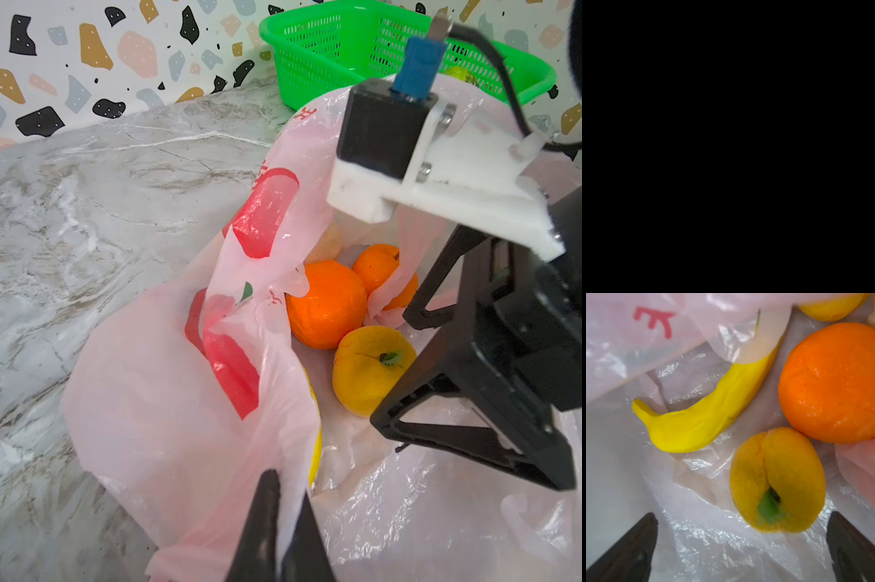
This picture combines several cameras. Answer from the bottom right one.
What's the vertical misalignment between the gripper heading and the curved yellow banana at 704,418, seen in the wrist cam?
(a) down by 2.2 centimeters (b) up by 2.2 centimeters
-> b
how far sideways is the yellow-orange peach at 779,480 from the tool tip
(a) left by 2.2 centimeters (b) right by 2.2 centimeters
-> b
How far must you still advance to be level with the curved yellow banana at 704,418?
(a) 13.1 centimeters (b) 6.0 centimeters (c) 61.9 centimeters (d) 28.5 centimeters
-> b
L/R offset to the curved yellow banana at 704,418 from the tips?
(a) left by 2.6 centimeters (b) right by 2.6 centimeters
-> a
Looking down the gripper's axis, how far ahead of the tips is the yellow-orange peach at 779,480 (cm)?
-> 1.9 centimeters
